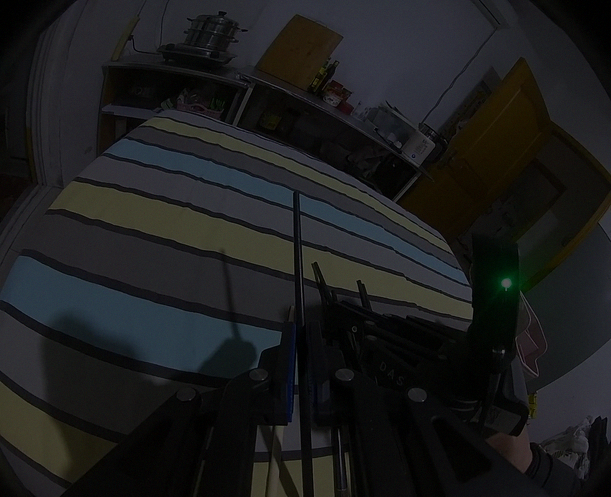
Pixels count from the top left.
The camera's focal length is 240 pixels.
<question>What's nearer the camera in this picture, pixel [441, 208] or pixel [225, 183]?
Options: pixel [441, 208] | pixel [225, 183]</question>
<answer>pixel [225, 183]</answer>
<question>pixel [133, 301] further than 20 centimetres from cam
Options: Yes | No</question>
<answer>No</answer>
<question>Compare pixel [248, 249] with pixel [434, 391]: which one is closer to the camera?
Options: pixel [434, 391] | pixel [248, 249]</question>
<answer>pixel [434, 391]</answer>
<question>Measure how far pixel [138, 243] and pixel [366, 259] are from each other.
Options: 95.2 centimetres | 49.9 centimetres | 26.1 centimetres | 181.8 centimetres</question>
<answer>26.1 centimetres</answer>
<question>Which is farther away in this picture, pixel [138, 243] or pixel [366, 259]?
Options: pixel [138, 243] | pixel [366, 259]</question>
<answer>pixel [366, 259]</answer>
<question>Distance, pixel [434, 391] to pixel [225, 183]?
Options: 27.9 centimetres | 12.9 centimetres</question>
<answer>27.9 centimetres</answer>
